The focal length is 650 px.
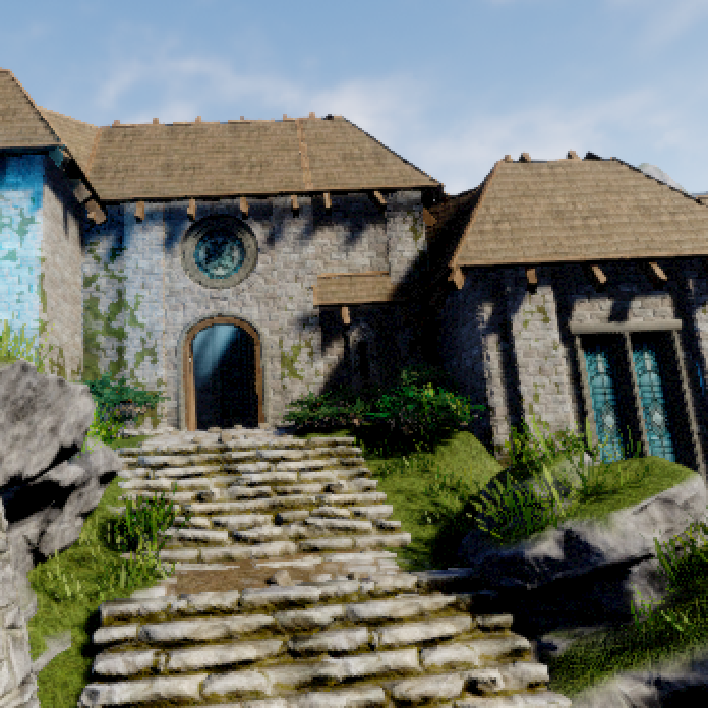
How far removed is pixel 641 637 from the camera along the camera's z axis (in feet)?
25.0

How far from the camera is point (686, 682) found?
7.06 m

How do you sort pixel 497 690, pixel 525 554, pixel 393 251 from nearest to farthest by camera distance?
pixel 497 690 → pixel 525 554 → pixel 393 251

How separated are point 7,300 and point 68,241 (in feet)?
8.59

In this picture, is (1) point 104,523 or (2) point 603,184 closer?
(1) point 104,523

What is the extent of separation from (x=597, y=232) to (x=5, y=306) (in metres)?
12.6

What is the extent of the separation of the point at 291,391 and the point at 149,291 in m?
4.36

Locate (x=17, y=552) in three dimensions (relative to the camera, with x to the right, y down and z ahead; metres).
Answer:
(-4.07, 2.36, 7.64)

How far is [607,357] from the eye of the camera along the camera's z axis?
14.3 meters

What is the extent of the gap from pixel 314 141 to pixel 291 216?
9.62ft

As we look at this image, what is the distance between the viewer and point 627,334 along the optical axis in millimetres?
14129

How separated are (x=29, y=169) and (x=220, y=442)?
23.5 feet

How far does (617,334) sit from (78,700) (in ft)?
38.8

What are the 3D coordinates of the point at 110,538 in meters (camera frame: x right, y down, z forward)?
(-3.61, 2.67, 9.46)

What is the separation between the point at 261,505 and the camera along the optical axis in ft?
34.9

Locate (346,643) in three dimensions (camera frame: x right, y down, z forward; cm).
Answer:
(-13, 319, 757)

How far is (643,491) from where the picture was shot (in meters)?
8.67

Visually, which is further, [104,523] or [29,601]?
[104,523]

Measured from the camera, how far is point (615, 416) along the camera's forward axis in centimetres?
1409

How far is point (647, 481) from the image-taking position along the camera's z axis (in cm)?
893

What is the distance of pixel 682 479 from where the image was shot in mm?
8826

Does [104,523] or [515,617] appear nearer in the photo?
[515,617]

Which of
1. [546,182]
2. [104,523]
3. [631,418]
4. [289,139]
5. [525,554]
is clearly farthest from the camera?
[289,139]
